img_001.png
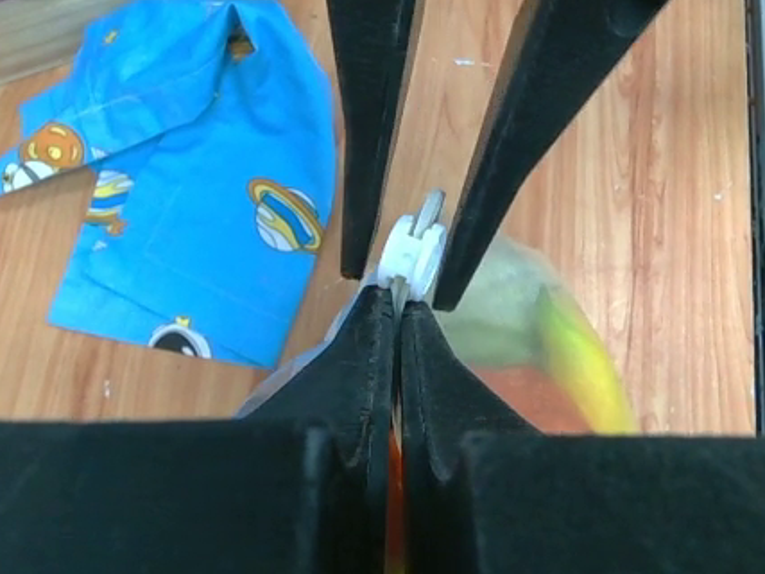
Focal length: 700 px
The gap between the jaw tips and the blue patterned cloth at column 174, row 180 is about 303 mm.
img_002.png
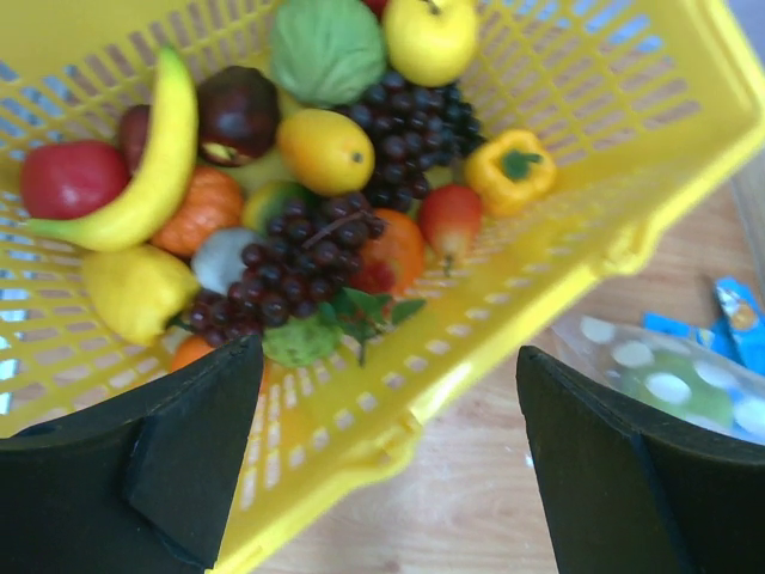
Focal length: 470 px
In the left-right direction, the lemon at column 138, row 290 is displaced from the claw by 187 mm to the left.
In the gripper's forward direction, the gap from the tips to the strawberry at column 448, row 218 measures 231 mm.
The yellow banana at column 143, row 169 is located 275 mm from the end effector's fingertips.
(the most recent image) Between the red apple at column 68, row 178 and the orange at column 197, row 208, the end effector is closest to the orange.
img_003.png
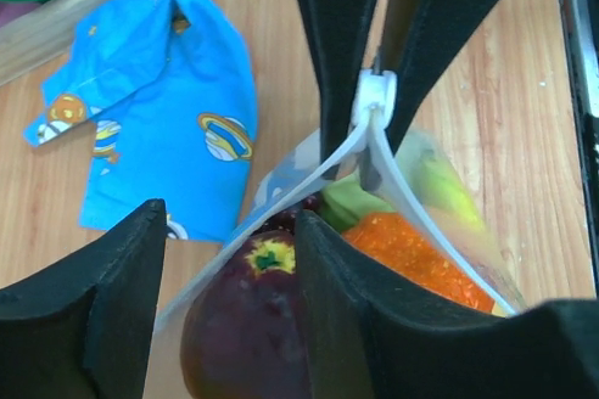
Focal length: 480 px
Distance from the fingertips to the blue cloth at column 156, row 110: 283 mm.
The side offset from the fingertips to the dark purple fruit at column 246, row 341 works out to 7 mm to the right.
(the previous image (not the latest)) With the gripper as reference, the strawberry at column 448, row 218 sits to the right.
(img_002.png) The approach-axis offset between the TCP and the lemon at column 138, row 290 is 135 mm.
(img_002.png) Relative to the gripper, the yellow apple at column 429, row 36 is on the right.
